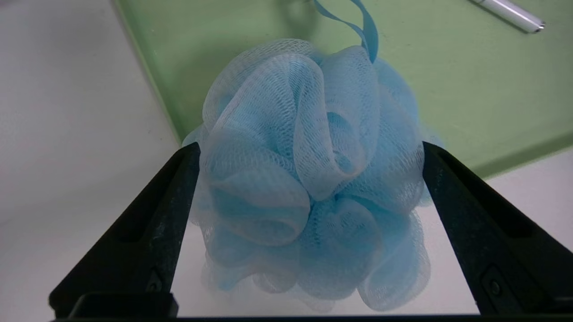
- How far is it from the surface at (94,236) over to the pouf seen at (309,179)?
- 8 inches
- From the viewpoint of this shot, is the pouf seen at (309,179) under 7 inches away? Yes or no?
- yes
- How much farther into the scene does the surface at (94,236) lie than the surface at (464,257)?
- 5 inches
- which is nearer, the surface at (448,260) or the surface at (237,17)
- the surface at (237,17)
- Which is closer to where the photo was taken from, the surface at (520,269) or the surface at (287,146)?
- the surface at (520,269)
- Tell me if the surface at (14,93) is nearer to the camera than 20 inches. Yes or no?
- yes
